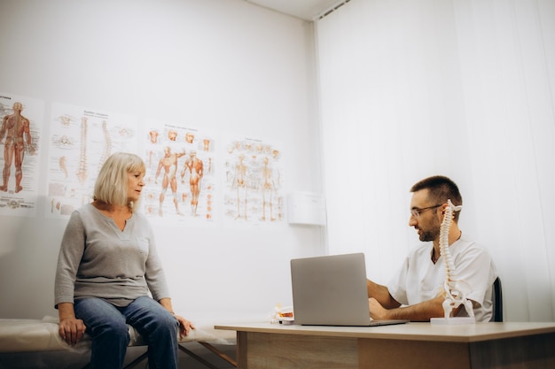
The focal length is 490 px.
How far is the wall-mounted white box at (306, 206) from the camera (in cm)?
378.5
